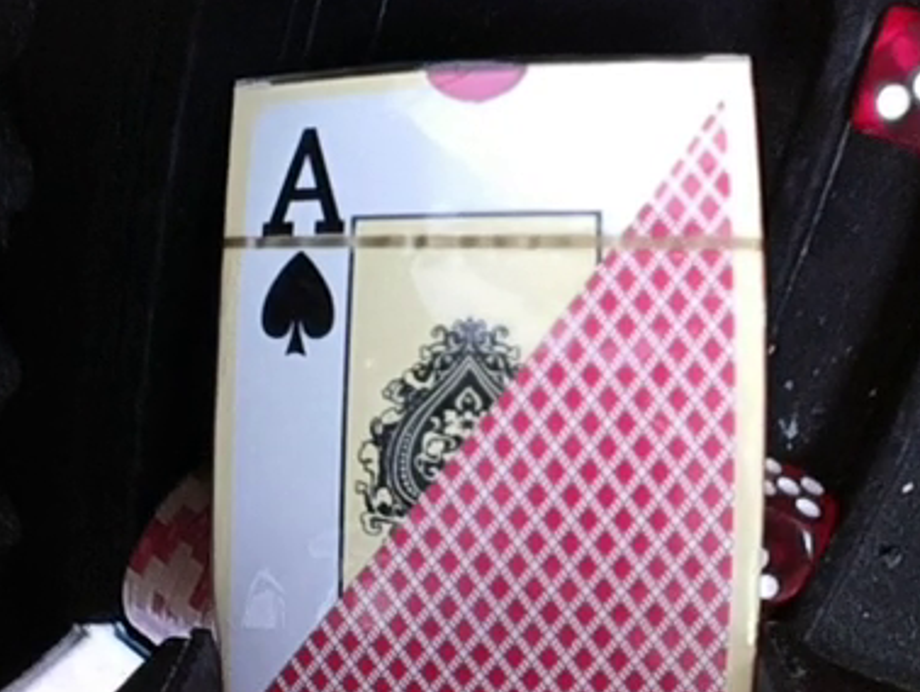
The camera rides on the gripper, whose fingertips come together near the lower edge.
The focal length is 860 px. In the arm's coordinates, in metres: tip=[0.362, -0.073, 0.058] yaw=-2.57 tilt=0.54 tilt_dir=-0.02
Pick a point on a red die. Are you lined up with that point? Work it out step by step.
Red die: pixel (797, 508)
Where the gripper would land: (472, 677)
Gap right in the image ~ 0.033 m
Gap up in the image ~ 0.014 m
Image right, in the arm's axes = (cos(yaw), sin(yaw)) = (cos(-2.57), sin(-2.57)) = (-0.841, -0.541)
Image up, in the arm's axes = (-sin(yaw), cos(yaw)) = (0.541, -0.841)
Move = gap right * image right + gap up * image up = 0.033 * (-0.841, -0.541) + 0.014 * (0.541, -0.841) = (-0.020, -0.030) m
New position = tip + move = (0.362, -0.073) + (-0.020, -0.030) = (0.342, -0.103) m
Length of the move = sqrt((-0.020)**2 + (-0.030)**2) = 0.036 m
Lined up (within 0.02 m)? 0.036 >= 0.02, so no
